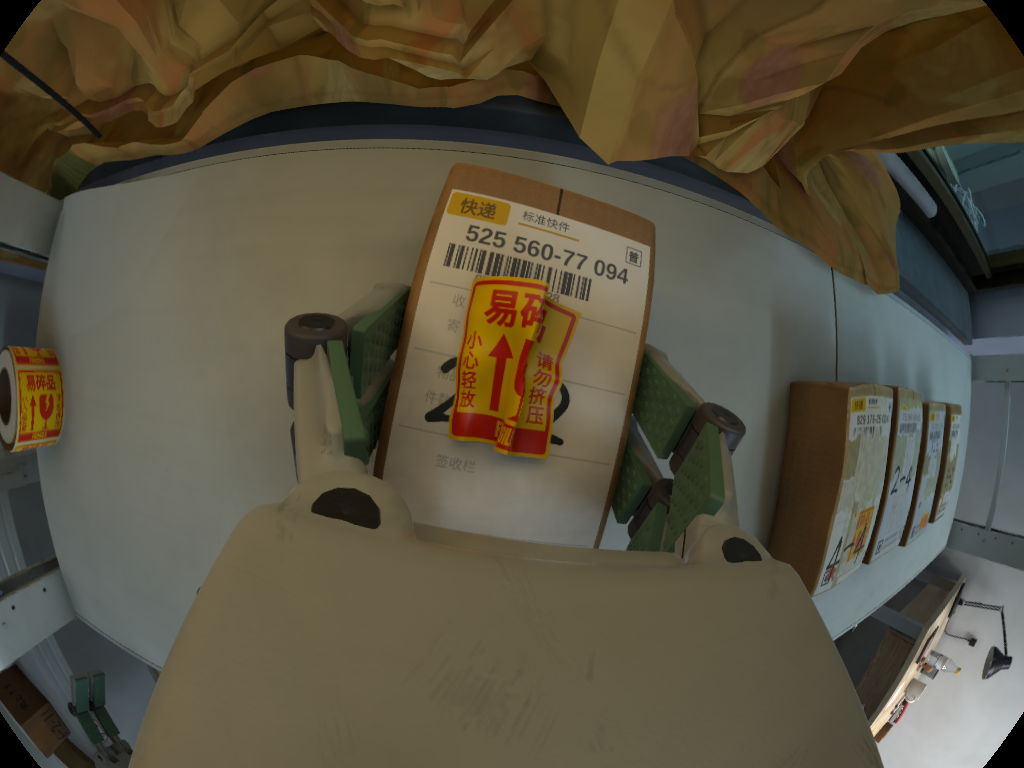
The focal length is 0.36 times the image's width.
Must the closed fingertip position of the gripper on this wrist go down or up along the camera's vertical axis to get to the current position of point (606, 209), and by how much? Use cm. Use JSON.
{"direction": "up", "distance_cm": 6.3}

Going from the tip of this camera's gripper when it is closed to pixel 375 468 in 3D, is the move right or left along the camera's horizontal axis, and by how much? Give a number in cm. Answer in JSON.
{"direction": "left", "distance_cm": 4.2}

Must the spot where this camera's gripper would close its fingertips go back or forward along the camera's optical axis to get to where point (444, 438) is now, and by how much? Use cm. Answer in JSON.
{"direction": "back", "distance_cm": 2.2}

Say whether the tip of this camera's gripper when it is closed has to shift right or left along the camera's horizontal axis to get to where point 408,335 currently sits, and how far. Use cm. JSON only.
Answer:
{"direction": "left", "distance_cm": 3.1}

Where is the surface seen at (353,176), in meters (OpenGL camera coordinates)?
(-0.088, 0.115, -0.168)

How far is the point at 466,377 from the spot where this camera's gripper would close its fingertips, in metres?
0.028

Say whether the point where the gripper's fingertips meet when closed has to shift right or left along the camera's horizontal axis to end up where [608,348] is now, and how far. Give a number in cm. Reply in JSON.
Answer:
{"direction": "right", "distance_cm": 3.1}

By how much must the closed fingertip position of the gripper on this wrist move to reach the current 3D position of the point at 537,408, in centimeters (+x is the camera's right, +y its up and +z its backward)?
(0.8, -0.6, 2.0)

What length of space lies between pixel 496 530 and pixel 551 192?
113 millimetres

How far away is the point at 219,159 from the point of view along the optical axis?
0.503 feet

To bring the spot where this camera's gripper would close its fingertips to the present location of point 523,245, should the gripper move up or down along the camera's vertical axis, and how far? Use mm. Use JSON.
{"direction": "up", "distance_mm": 46}

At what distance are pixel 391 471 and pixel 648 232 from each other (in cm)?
11.9

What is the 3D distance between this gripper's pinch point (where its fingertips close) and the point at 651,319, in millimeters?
108

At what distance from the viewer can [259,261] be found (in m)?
0.161

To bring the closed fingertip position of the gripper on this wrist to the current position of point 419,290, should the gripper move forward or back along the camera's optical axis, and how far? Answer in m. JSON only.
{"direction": "back", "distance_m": 0.023}

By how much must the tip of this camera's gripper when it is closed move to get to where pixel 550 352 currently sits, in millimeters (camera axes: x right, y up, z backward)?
(12, 11, 17)

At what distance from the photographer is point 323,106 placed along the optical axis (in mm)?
183

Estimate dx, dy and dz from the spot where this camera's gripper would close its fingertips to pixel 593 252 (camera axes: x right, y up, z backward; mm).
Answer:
(27, 45, 15)

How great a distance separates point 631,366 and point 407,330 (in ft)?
0.237

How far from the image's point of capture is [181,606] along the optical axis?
0.150 metres
